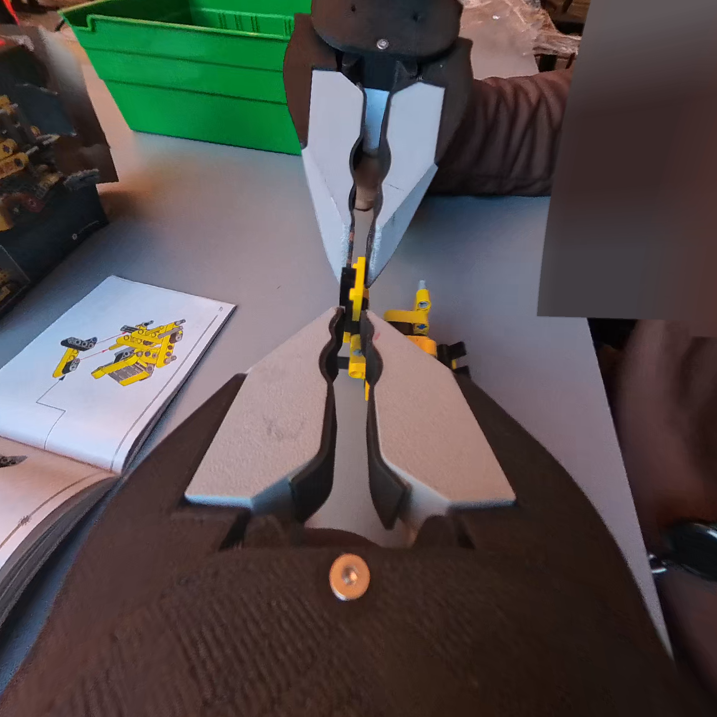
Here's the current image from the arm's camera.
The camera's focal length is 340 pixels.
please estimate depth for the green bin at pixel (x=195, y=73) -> 30.8 cm
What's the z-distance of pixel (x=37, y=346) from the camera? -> 20.3 cm
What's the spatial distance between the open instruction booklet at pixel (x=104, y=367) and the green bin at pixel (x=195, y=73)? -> 30.1 cm
